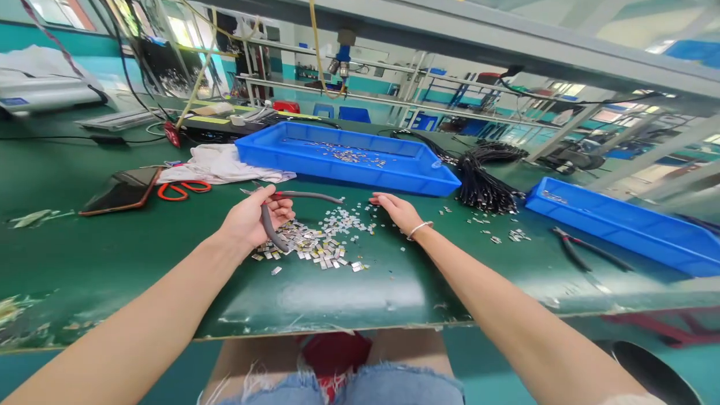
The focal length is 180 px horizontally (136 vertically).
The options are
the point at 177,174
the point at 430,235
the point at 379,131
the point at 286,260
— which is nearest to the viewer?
the point at 286,260

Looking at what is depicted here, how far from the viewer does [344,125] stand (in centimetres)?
96.3

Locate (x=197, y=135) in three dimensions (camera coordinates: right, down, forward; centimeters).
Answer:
(-48.5, -26.6, 52.1)

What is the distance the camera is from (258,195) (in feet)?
0.84

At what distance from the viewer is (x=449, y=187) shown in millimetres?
486

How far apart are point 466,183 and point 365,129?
66.8cm

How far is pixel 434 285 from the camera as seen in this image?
292mm

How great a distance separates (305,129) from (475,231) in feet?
2.27

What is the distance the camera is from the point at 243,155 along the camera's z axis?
40.4 cm

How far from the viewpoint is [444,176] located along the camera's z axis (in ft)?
1.72

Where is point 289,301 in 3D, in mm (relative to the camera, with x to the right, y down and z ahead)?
(-91, 170, 232)

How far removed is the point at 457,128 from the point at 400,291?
498.6 cm

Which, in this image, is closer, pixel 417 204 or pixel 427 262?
pixel 427 262

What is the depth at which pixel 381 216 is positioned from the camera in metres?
0.41

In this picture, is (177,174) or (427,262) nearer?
(427,262)

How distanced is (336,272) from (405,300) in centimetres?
11.0

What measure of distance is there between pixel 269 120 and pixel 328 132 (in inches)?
14.04

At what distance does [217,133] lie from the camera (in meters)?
0.54

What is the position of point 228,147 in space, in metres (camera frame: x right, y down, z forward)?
(-0.317, -0.177, 0.423)

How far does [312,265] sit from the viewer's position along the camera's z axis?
27.7 centimetres

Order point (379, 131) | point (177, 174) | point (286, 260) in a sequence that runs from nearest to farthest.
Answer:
point (286, 260)
point (177, 174)
point (379, 131)

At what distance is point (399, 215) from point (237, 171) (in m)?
0.38

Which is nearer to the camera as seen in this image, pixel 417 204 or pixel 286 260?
pixel 286 260
